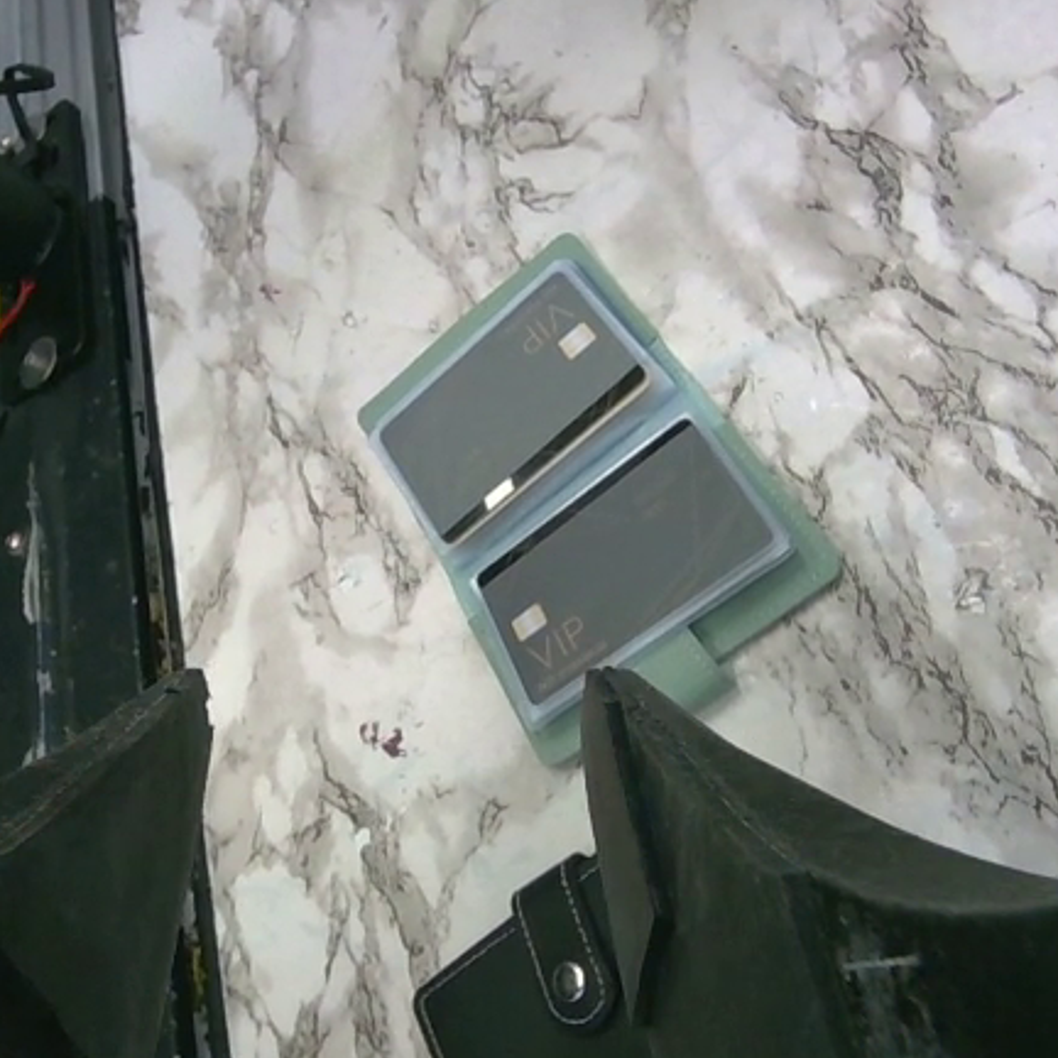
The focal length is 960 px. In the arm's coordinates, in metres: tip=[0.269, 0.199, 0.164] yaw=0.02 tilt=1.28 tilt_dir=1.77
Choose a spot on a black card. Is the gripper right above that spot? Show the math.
Black card: at (664, 537)
Spot straight below the gripper: (699, 796)
Gap right in the image ≈ 0.002 m
Gap up in the image ≈ 0.073 m
Image right, in the arm's axes = (cos(yaw), sin(yaw)) = (cos(0.02), sin(0.02)) = (1.000, 0.020)
Image up, in the arm's axes = (-sin(yaw), cos(yaw)) = (-0.020, 1.000)
Move = gap right × image right + gap up × image up = 0.002 × (1.000, 0.020) + 0.073 × (-0.020, 1.000) = (0.001, 0.073) m
New position = tip + move = (0.269, 0.199) + (0.001, 0.073) = (0.270, 0.272) m
Distance to move = √(0.001² + 0.073²) = 0.073 m
Lined up (within 0.02 m)? 0.073 ≥ 0.02, so no
